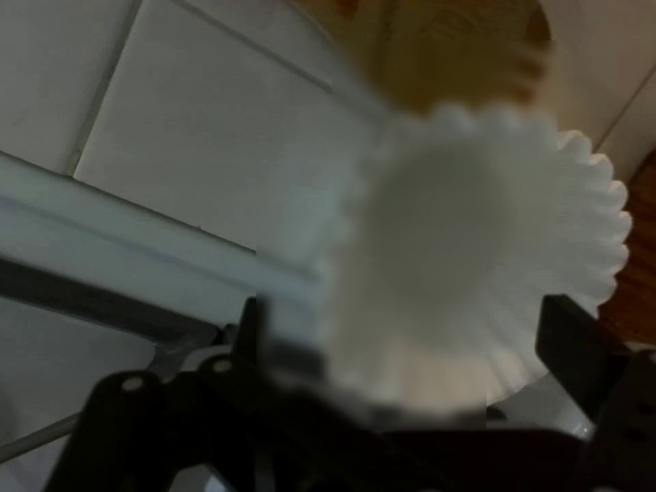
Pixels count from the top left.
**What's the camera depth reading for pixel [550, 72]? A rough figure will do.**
Its depth is about 0.25 m.

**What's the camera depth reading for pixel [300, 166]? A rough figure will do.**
Its depth is about 0.23 m.

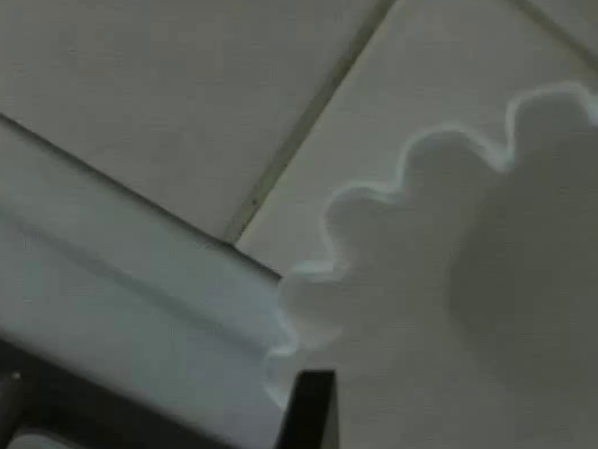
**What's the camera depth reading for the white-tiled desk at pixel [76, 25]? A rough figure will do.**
Its depth is about 0.18 m.

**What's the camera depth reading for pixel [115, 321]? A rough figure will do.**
Its depth is about 0.20 m.

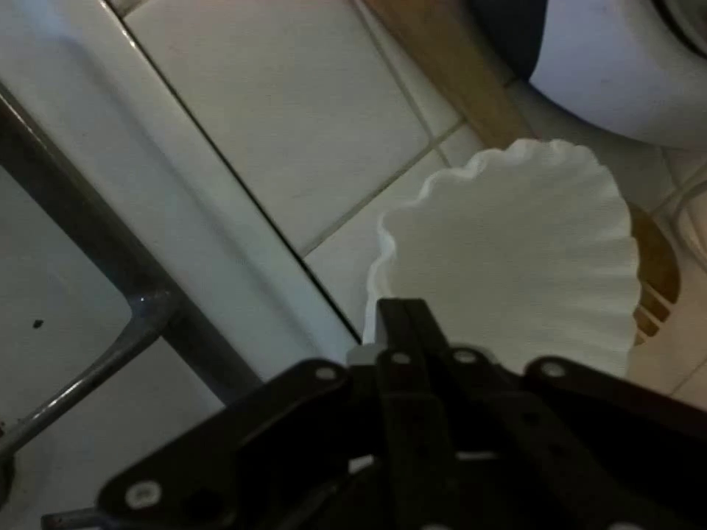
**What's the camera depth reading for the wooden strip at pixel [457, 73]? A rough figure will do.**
Its depth is about 0.24 m.

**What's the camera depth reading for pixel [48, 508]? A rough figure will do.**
Its depth is about 0.24 m.

